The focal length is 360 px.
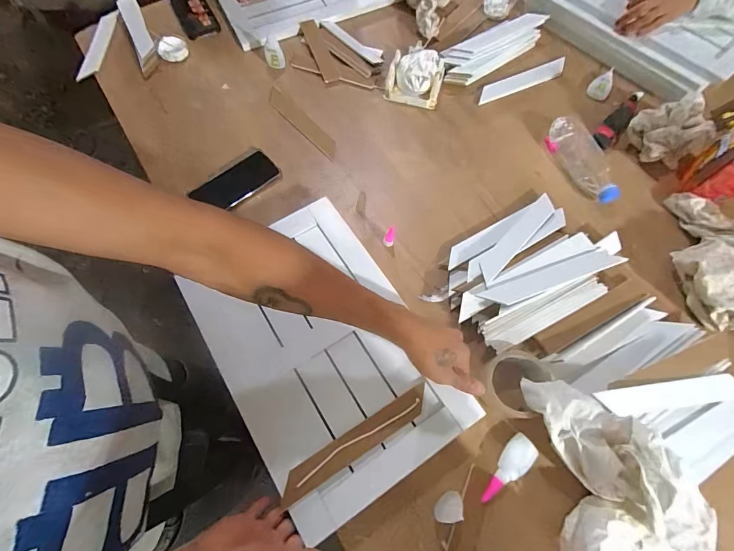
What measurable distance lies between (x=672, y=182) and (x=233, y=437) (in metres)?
0.928

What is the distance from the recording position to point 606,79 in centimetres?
77.5

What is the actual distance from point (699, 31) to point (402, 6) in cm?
63.7

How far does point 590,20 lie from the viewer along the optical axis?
0.781 meters

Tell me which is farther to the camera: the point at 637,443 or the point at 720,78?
the point at 720,78

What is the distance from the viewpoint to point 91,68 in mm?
774

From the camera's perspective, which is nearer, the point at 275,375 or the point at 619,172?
the point at 275,375

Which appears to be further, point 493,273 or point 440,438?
point 493,273

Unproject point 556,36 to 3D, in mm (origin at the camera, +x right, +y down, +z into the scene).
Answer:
(435, -548, 828)

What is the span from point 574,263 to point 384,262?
301 mm

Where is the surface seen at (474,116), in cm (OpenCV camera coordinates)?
(23.0, -33.8, 76.7)

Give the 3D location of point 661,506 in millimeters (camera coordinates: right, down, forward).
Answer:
(322, 252, 393)

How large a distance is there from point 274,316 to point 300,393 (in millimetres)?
116

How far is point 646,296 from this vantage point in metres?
0.565

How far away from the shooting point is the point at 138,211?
26.7 cm

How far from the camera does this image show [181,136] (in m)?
0.736

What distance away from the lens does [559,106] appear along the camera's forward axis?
762 mm

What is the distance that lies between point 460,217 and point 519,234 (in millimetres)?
106

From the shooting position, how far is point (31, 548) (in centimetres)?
20.7

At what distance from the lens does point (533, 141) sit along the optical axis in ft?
2.435

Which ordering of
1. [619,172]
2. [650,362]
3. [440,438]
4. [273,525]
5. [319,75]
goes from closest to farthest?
1. [273,525]
2. [440,438]
3. [650,362]
4. [619,172]
5. [319,75]

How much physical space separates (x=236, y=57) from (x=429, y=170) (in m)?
0.533

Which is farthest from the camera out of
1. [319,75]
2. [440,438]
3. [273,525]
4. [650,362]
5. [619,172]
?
[319,75]
